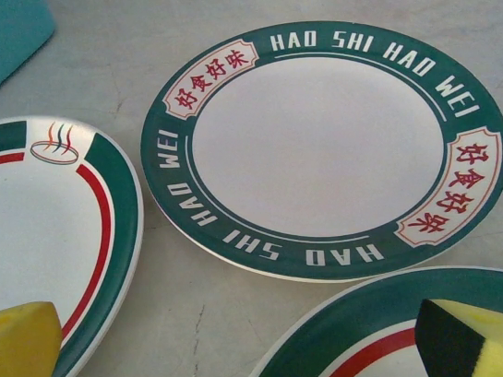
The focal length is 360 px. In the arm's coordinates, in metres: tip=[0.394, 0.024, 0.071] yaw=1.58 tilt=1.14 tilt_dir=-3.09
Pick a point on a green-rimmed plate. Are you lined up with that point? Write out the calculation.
Green-rimmed plate: pixel (316, 150)
Where the gripper would land if it went straight down: (253, 370)
Gap right in the picture ≈ 0.038 m
Gap up in the picture ≈ 0.105 m
Picture right, in the arm's axes = (cos(yaw), sin(yaw)) = (cos(1.58), sin(1.58)) = (-0.009, 1.000)
Picture up, in the arm's axes = (-sin(yaw), cos(yaw)) = (-1.000, -0.009)
Move = gap right × picture right + gap up × picture up = 0.038 × (-0.009, 1.000) + 0.105 × (-1.000, -0.009) = (-0.105, 0.037) m
Target = tip + move = (0.394, 0.024) + (-0.105, 0.037) = (0.289, 0.061) m
Length of the move = √((-0.105)² + 0.037²) = 0.111 m
Lined up (within 0.02 m)? 0.111 ≥ 0.02, so no
